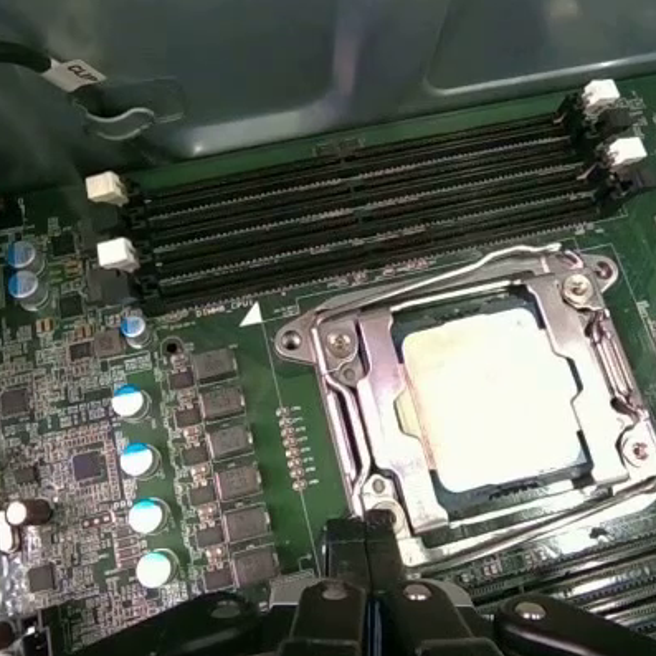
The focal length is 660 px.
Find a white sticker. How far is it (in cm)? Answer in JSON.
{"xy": [70, 76], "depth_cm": 15.7}
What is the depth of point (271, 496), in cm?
16.8
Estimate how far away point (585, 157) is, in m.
0.20
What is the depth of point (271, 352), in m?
0.18
